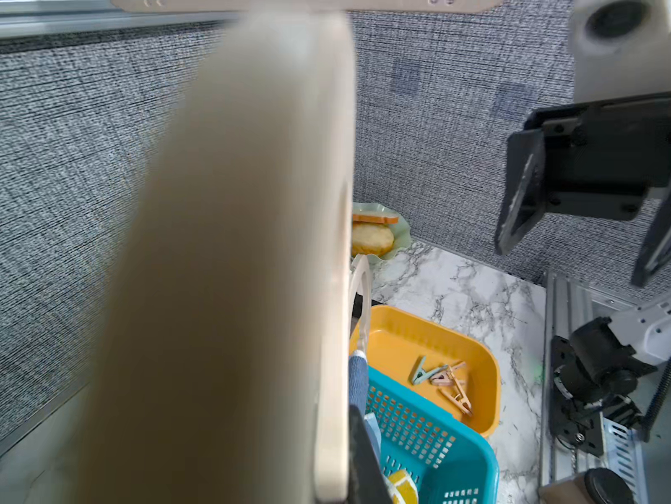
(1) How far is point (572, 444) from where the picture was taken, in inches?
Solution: Approx. 17.5 in
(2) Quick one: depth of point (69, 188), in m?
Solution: Approx. 0.401 m
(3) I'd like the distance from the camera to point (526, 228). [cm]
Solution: Approx. 19.7 cm
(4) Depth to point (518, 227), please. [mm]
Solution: Approx. 192 mm
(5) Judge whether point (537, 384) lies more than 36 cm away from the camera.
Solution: Yes
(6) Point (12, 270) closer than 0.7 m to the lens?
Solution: Yes
